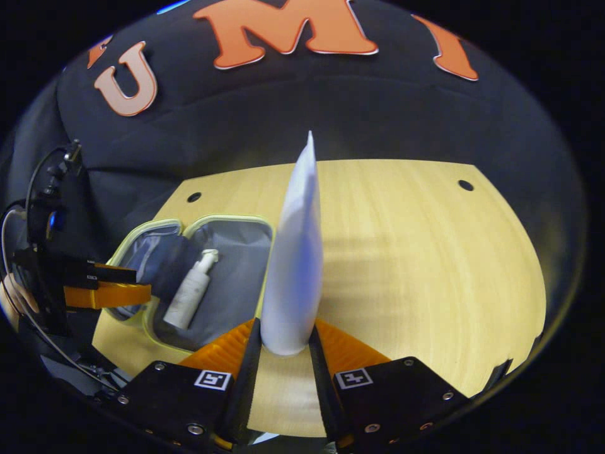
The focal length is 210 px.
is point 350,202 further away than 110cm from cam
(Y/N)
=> N
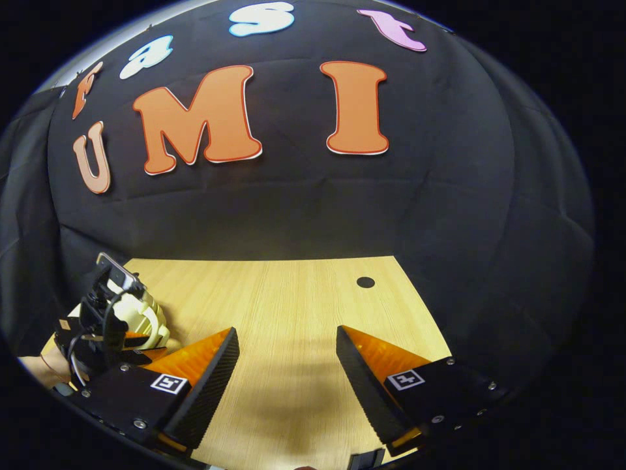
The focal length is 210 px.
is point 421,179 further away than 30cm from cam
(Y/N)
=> Y
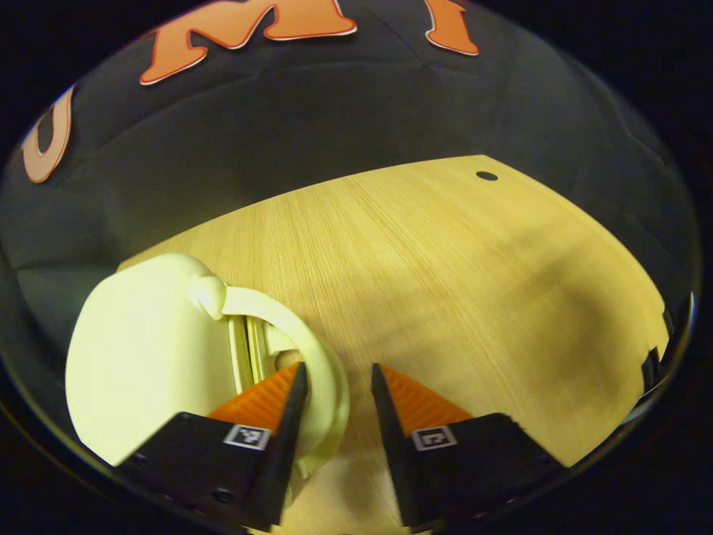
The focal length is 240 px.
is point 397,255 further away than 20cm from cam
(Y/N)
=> Y
